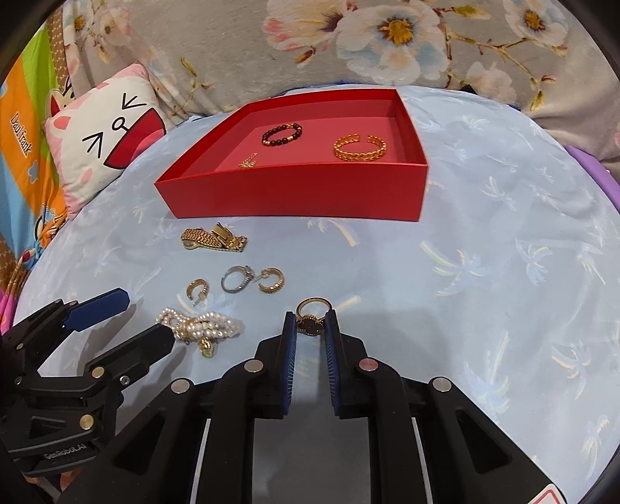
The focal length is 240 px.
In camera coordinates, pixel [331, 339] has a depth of 10 cm.
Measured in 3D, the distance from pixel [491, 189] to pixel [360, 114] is 23 cm.
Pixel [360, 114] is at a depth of 31 cm.
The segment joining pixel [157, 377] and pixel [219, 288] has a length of 8 cm.
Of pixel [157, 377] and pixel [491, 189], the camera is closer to pixel [157, 377].
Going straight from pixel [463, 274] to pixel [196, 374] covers 18 cm.
